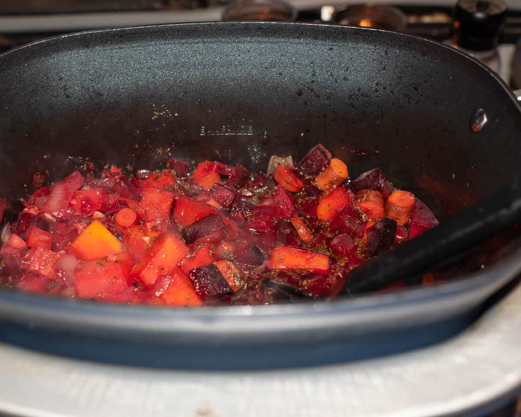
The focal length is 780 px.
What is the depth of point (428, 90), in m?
0.379
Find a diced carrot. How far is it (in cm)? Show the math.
Pixel: (159, 259)
Endpoints: (137, 279), (181, 240)
Apparent size = √((181 - 137)² + (279 - 240)²) = 59 px
Actual size ≈ 2.8 cm
Depth = focal length × actual size / apparent size = 780 × 2.8 / 59 = 37.0 cm
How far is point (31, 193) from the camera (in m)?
0.401
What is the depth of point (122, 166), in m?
0.422
